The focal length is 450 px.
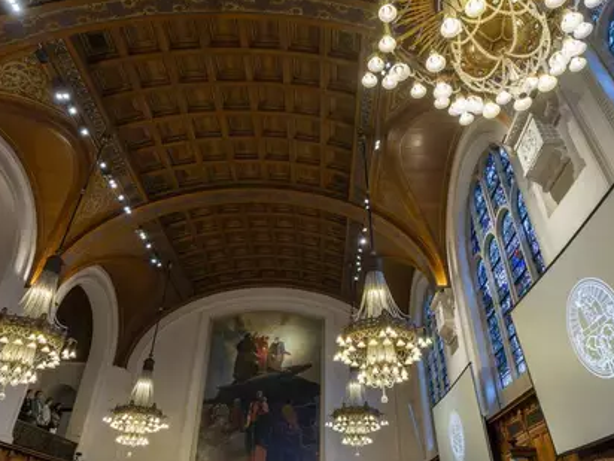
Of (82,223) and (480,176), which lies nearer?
(480,176)

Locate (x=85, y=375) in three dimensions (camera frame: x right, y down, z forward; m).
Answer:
(-7.56, 4.96, 15.88)

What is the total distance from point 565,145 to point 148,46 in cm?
793

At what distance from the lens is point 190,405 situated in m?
16.6

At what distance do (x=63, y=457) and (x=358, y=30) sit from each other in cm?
1443

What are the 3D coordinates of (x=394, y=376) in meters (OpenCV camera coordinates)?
(1.42, 2.35, 7.18)

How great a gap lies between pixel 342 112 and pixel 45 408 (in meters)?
11.9

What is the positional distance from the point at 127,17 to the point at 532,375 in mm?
8706

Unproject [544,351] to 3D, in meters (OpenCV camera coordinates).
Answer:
(3.13, 1.59, 5.75)

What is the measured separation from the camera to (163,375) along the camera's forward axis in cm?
1736

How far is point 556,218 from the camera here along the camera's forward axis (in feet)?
19.5

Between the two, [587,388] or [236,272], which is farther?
[236,272]

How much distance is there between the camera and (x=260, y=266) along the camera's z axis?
18.0 m

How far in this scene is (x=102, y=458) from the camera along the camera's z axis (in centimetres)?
1542

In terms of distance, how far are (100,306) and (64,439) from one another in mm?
4185

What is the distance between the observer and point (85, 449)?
15085 mm

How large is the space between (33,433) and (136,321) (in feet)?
17.6

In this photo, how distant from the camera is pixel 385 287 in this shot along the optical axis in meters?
7.97

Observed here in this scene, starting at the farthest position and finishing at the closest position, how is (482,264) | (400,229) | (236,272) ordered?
(236,272), (400,229), (482,264)

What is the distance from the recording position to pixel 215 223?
15.1m

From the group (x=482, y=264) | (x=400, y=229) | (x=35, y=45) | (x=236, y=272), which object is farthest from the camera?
(x=236, y=272)

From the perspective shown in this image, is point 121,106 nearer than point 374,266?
No

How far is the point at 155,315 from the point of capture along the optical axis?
58.5ft
